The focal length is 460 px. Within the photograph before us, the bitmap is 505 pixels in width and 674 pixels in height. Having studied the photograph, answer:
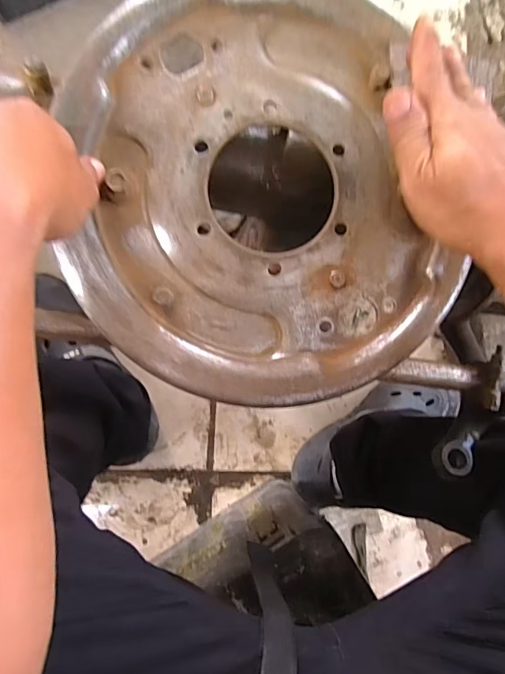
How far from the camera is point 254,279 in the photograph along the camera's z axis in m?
0.327

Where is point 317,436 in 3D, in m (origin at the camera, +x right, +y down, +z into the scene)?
(0.096, 0.146, 0.669)

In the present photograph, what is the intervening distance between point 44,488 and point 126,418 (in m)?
0.311

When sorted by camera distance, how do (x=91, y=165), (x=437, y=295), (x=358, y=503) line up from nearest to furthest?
(x=91, y=165) < (x=437, y=295) < (x=358, y=503)

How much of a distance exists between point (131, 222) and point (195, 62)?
120 mm

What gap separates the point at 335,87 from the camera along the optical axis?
33.7 cm

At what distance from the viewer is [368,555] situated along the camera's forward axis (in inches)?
26.96

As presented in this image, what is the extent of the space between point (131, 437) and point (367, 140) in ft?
1.265

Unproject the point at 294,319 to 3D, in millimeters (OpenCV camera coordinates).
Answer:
(30, -13, 332)

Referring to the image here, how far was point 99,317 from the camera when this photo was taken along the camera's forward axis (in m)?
0.307

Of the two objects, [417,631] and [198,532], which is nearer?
[417,631]

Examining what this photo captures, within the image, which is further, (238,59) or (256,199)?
(256,199)

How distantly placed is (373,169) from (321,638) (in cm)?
34.8

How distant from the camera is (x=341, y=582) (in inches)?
18.25

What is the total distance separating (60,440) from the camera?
396mm

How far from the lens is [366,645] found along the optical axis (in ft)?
1.039

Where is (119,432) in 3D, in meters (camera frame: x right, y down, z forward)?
(-0.144, 0.103, 0.497)

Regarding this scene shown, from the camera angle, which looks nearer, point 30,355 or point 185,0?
point 30,355

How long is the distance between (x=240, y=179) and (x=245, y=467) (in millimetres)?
440

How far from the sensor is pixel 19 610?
0.165 m

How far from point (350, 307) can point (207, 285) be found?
10.5cm

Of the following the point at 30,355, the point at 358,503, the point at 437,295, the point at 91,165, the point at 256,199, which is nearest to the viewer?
the point at 30,355

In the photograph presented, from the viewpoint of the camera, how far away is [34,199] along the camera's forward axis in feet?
0.644
